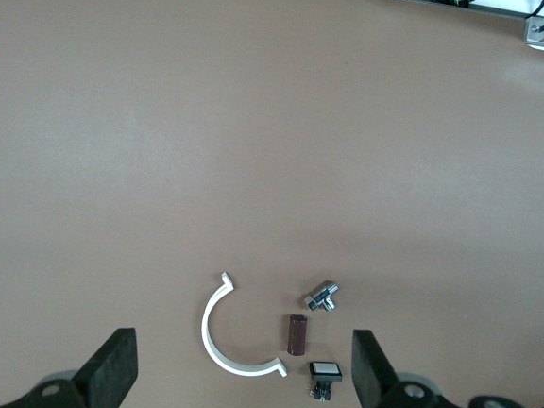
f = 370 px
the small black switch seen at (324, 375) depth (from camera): 59.9 cm
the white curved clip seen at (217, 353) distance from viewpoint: 60.0 cm
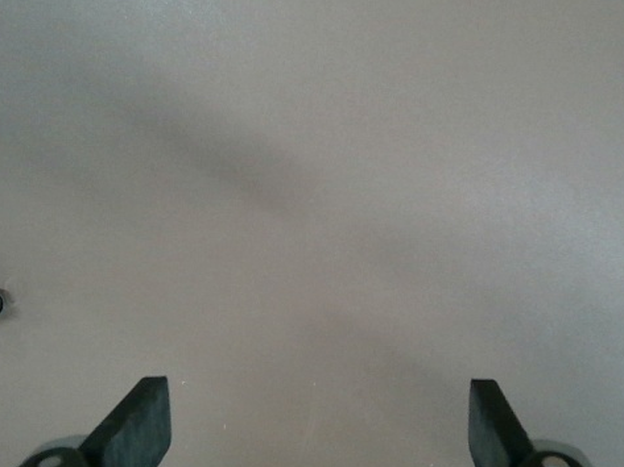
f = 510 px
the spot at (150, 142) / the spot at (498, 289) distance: 23.8 cm
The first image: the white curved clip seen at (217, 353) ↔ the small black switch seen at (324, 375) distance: 18.1 cm
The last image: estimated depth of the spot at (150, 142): 31.8 cm
